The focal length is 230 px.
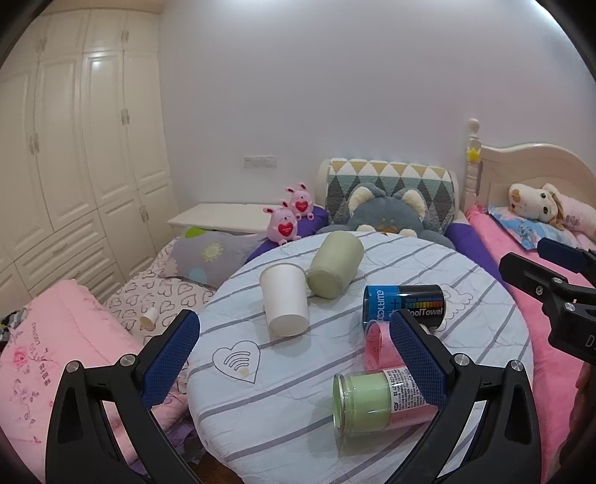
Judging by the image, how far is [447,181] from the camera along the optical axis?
3.031ft

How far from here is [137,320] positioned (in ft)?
2.843

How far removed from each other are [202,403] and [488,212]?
144.2 centimetres

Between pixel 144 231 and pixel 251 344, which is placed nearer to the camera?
pixel 251 344

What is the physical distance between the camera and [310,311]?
33.6cm

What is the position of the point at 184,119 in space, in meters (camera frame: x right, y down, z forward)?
(-0.859, -0.999, 1.484)

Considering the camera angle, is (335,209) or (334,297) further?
(335,209)

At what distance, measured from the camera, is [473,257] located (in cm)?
63.8

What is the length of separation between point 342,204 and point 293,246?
0.659 meters

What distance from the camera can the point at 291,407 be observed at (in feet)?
0.655

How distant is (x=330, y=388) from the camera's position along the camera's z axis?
0.714ft

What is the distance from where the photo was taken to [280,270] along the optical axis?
0.323m

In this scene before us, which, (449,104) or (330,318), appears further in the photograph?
(449,104)

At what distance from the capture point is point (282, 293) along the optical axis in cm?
29.7

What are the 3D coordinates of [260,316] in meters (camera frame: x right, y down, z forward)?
(-0.049, 0.108, 0.331)

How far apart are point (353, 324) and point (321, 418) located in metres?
0.146

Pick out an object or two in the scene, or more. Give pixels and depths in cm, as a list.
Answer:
- white paper cup (285,300): 28.9 cm
- pink label (409,418): 13.9 cm
- sage green cylindrical cup (335,265): 34.3 cm
- pale blue striped cloth (298,401): 20.7 cm

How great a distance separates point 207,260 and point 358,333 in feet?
3.203
